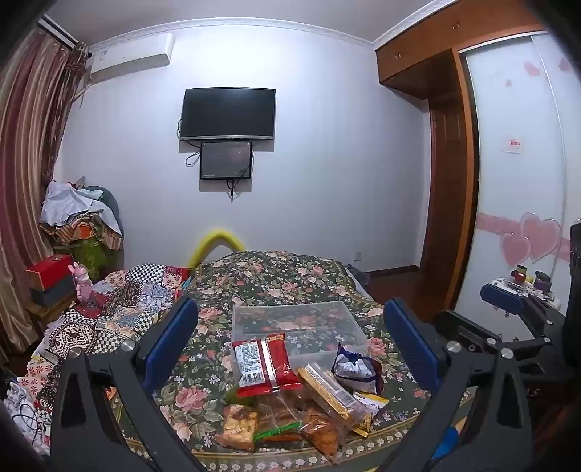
<question>Camera-to-spot at x=473, y=250 range? Report lengths in m. Return JSON.</question>
<answer>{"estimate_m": 1.07}</answer>
<question>I want to know how far the spot at x=262, y=144 is from the camera. Report lengths in m. Return JSON.</question>
<answer>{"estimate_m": 1.66}</answer>
<question>What distance is the spot at x=446, y=119 from the camera at? Report lengths in m. Return JSON.</question>
<answer>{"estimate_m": 1.69}</answer>
<question>Can you see whether the spot at x=129, y=214 or the spot at x=208, y=416 is farther from the camera? Return JSON.</question>
<answer>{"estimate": "spot at x=129, y=214"}</answer>
<question>What depth would a depth sensor at the camera report for the spot at x=321, y=109? Report lengths in m. Return JSON.</question>
<answer>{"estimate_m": 1.70}</answer>
<question>The spot at x=398, y=198 is how far from the camera? Report lengths in m. Return JSON.</question>
<answer>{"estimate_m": 2.10}</answer>
